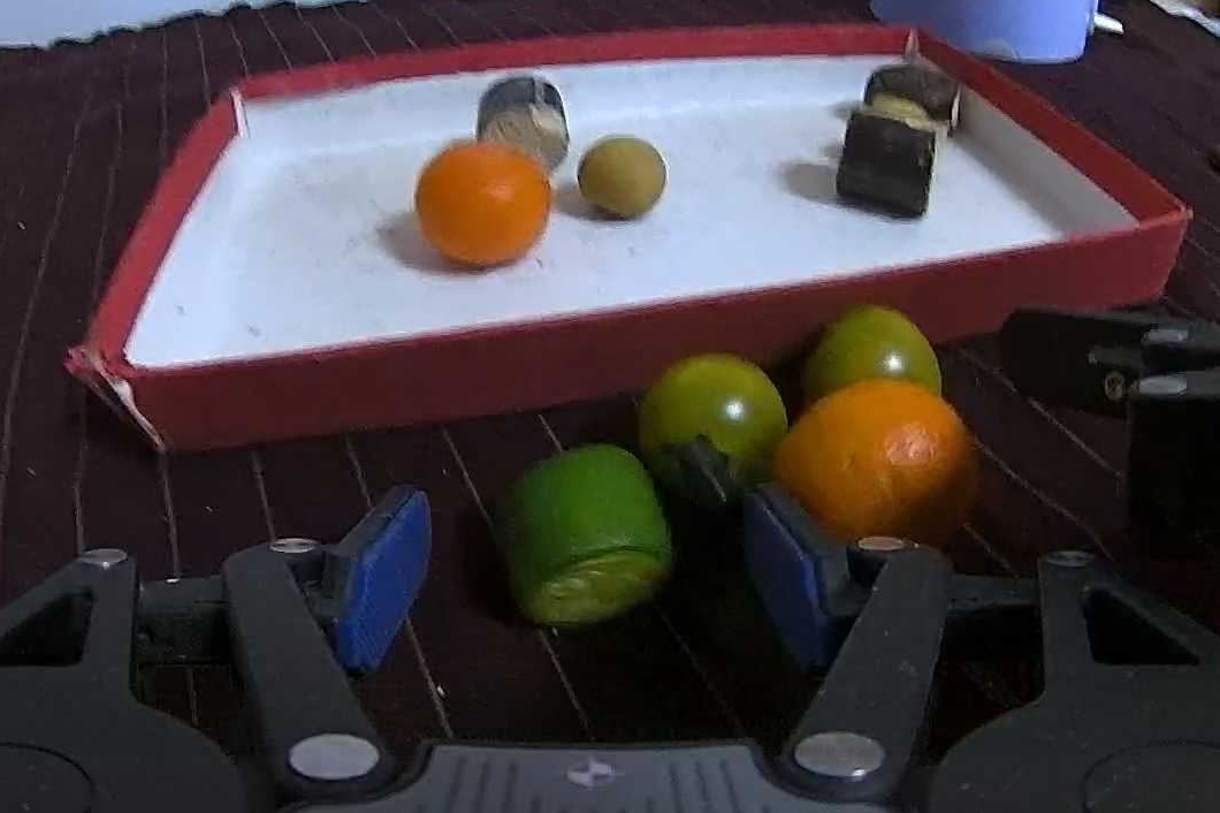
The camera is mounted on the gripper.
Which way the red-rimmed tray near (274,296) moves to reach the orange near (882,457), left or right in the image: right.
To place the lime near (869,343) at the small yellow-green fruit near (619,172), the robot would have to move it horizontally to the left in the image.
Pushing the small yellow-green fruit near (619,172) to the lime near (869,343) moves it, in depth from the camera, closer
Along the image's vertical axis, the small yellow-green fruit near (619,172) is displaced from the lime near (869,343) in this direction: up.
